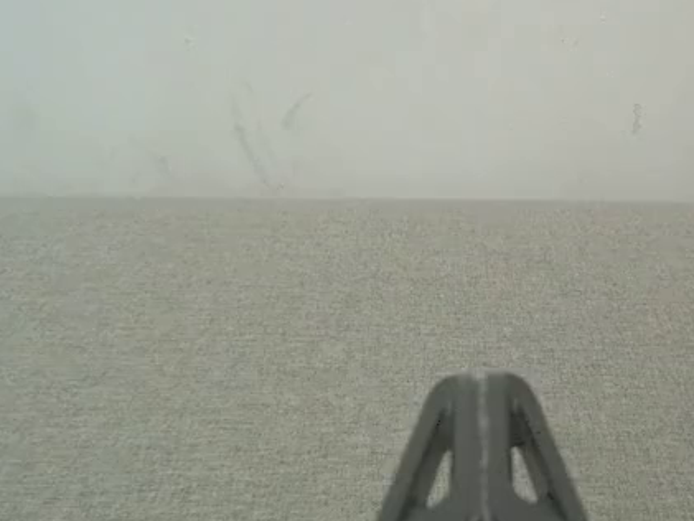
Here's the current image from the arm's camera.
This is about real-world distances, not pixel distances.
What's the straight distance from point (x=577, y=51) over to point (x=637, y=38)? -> 38 mm.
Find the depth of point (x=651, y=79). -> 507 mm.
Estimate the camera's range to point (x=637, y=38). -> 494 mm.
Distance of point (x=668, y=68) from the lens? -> 501 mm.
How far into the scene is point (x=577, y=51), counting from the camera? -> 505 mm.
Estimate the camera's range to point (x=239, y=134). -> 572 mm.
